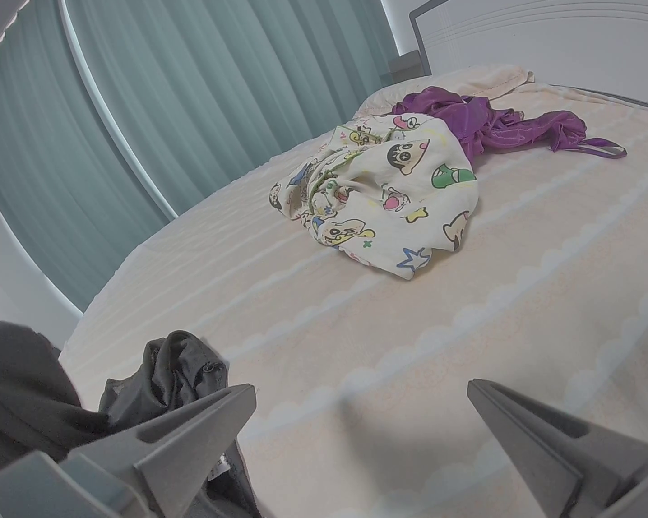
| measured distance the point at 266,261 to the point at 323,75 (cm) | 145.1 |
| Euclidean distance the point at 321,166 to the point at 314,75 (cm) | 133.8 |
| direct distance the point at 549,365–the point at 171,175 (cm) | 180.2 |
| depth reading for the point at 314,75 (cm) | 121.8 |
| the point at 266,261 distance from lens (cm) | 31.4 |
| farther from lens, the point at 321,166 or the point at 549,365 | point at 321,166 |
